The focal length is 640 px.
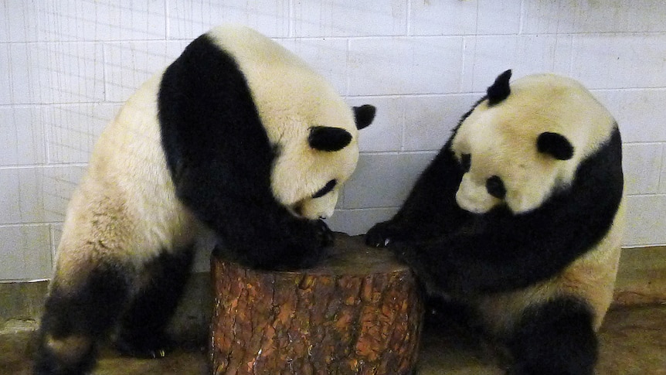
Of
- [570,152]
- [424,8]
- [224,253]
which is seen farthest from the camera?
[424,8]

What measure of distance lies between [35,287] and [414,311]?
210 cm

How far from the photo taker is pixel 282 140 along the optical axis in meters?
2.60

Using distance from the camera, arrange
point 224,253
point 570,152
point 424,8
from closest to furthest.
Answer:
point 570,152, point 224,253, point 424,8

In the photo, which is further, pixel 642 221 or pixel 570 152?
pixel 642 221

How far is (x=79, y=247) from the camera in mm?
2836

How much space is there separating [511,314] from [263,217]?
54.0 inches

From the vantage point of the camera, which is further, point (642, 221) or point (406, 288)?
point (642, 221)

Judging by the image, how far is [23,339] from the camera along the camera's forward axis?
350 cm

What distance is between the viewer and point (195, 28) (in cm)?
326

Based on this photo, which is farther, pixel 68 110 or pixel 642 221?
pixel 642 221

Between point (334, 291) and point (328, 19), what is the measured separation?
1493 millimetres

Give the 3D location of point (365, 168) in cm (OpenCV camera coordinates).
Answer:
(19, -11, 361)

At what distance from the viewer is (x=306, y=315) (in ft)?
8.88

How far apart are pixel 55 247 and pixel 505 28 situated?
275cm

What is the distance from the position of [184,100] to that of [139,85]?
807 millimetres

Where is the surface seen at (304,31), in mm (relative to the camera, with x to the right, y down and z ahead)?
(-149, -824, 3354)

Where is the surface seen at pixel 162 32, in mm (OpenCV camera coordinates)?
(-871, -790, 3248)

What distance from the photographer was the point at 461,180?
3111 millimetres

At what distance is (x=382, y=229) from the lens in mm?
3119

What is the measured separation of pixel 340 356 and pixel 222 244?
2.33ft

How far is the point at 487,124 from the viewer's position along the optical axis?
2.78m

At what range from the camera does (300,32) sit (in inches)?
132
